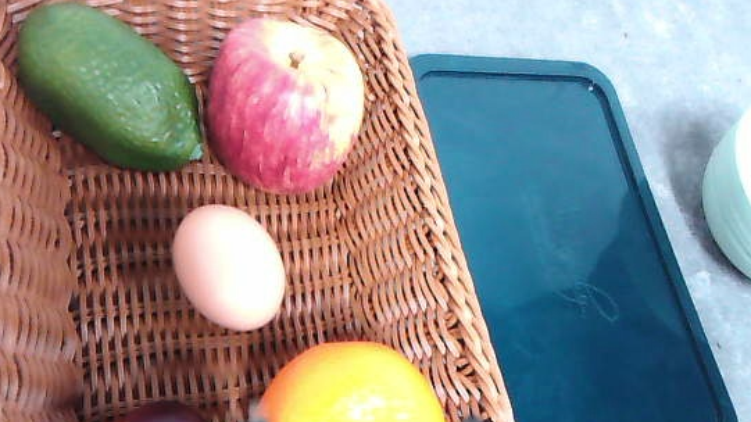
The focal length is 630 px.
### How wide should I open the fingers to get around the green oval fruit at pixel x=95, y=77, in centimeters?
approx. 5.2 cm

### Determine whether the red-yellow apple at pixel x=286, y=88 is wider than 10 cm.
nope

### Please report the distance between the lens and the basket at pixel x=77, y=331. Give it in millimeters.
approx. 270 mm

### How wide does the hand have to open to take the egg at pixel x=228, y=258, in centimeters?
approx. 4.3 cm

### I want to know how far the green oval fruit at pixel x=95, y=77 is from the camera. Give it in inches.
approx. 10.1 in

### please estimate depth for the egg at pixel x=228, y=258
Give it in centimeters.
approx. 26.0 cm

